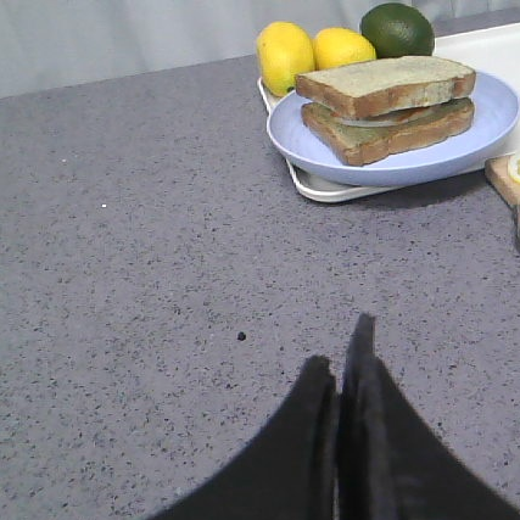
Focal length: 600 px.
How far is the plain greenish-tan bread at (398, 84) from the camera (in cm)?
51.7
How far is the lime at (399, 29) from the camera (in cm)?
64.3
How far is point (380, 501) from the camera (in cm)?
7.4
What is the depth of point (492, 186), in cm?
49.7
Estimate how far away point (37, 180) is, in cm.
56.0
